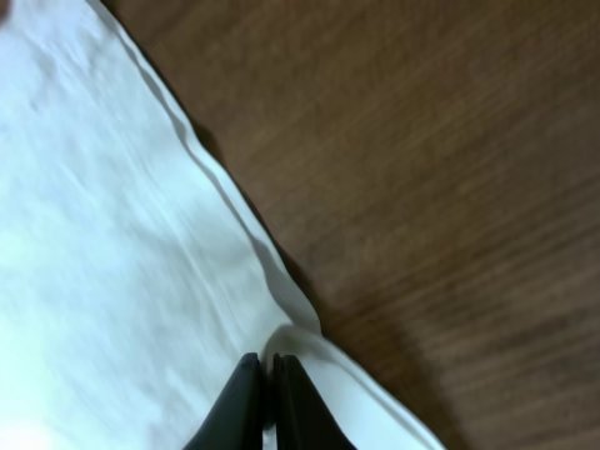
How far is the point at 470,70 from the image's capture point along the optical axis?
0.373 ft

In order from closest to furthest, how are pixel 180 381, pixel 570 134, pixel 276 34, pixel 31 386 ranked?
pixel 570 134 → pixel 276 34 → pixel 180 381 → pixel 31 386

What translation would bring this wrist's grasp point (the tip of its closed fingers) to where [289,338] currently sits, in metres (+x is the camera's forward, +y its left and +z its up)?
(0.044, -0.002, -0.004)

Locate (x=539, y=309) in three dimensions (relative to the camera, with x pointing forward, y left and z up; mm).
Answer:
(114, -65, -23)

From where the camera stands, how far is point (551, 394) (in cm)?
11.5

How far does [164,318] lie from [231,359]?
3.2cm

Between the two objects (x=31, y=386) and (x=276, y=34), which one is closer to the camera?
(x=276, y=34)

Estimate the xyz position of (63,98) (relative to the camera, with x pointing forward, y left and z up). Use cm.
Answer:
(16.0, 9.8, 5.2)

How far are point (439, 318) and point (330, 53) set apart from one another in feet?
0.284

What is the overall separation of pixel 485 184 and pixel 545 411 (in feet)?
0.214

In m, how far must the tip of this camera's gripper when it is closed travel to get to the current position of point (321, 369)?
0.045

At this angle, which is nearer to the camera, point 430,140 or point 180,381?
point 430,140

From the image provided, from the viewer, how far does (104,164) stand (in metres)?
0.157

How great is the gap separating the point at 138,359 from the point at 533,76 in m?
0.166

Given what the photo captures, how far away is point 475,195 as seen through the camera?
0.116m

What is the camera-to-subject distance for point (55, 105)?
16.2cm

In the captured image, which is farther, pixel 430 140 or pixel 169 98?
pixel 169 98

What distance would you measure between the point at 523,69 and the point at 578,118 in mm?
19

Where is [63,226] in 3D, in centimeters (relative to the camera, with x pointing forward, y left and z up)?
(16.7, 10.1, -0.1)

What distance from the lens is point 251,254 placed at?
13.9cm

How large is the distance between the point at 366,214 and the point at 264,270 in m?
0.040

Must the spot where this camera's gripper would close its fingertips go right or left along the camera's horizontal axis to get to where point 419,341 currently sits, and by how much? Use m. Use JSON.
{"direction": "right", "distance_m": 0.042}

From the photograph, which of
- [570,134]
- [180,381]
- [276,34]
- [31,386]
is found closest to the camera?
[570,134]

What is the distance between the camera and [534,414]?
0.383 feet

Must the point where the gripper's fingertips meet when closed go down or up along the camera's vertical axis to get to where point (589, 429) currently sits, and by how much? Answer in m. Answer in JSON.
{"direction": "down", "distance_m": 0.020}

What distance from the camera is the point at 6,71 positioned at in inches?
6.66

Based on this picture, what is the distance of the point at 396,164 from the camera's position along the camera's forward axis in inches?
4.80
